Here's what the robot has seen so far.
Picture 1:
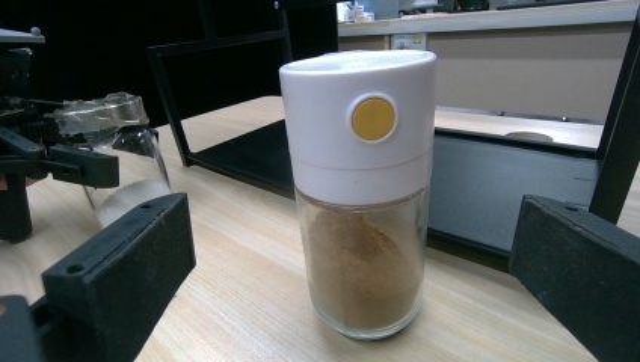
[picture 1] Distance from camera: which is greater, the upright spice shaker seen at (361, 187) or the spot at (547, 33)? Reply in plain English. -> The spot at (547, 33), I'd say.
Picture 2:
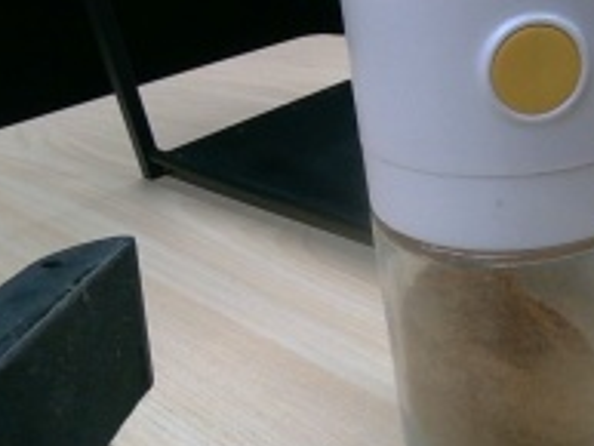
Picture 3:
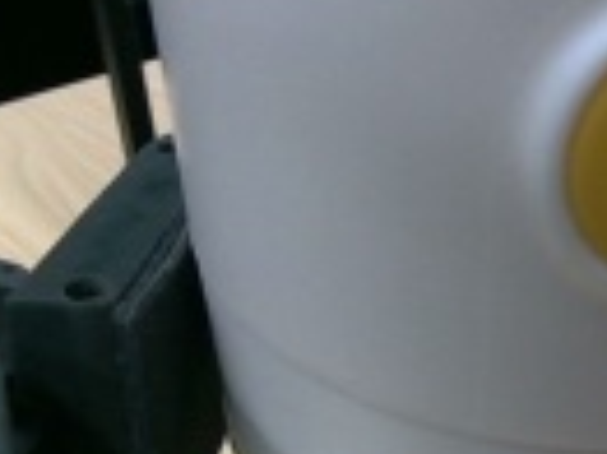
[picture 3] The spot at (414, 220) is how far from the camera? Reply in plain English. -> The camera is 1.8 in from the spot at (414, 220).
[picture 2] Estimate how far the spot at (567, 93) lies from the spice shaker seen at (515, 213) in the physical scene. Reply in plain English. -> Close to 0.9 in.
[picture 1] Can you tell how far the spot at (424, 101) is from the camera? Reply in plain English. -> Roughly 4.9 in.
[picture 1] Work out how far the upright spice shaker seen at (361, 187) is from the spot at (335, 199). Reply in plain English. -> Estimated: 0.5 in.
